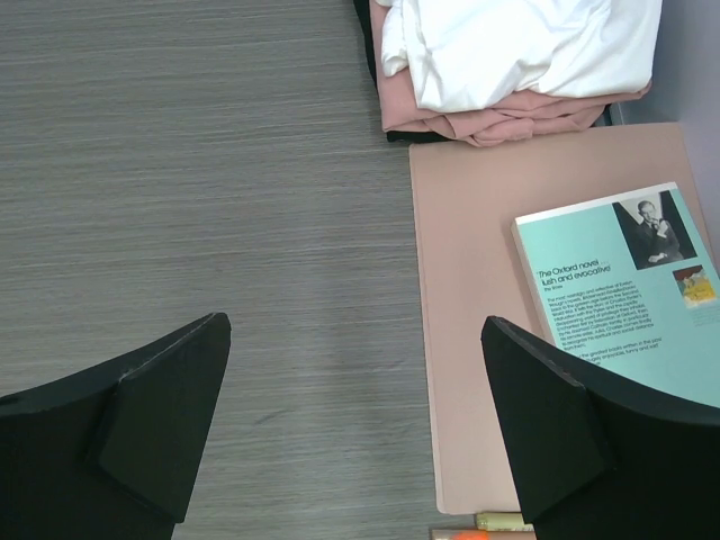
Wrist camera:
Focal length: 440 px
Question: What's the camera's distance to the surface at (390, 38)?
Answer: around 34.1 centimeters

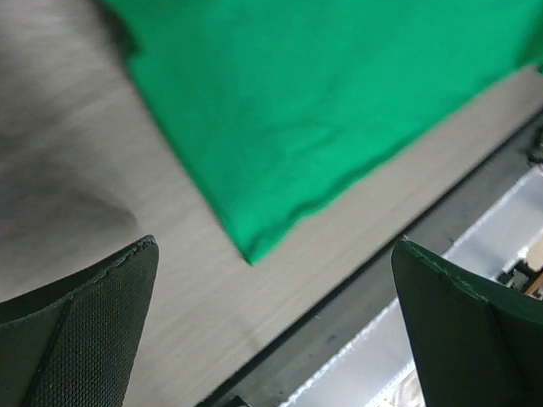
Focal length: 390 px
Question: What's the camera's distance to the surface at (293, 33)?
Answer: around 14.0 centimeters

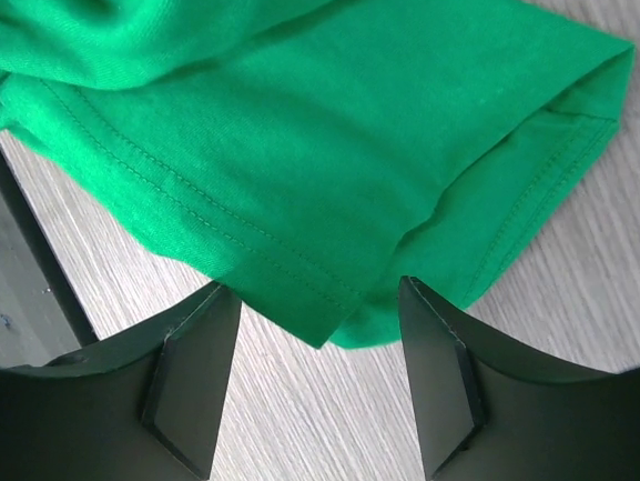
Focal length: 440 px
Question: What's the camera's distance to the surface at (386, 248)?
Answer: around 14.6 centimeters

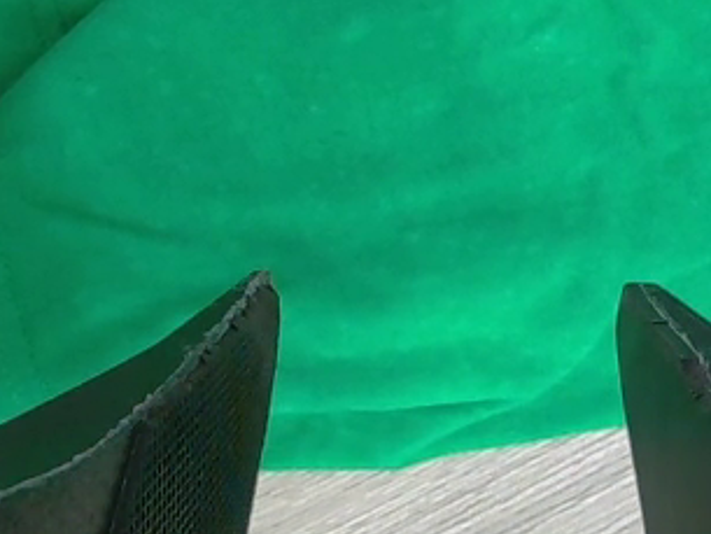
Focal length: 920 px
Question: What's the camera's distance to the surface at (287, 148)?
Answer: around 21.5 centimeters

